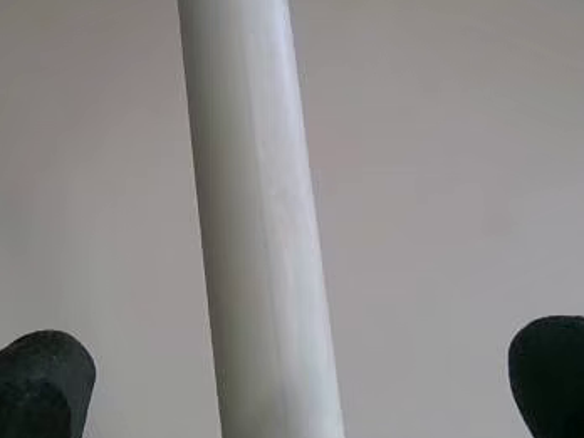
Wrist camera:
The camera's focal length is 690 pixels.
Pixel (255, 161) sits 10 centimeters from the camera.
The estimated depth of pixel (314, 391) from the camera is 10 centimeters.
The camera is separated from pixel (264, 425) by 9 centimeters.
From where the picture was taken, pixel (51, 391) is about 8 centimeters away.
The camera sees pixel (79, 380) at a depth of 9 centimeters.
The real-world distance between pixel (314, 391) and pixel (255, 161) is approximately 3 centimeters.
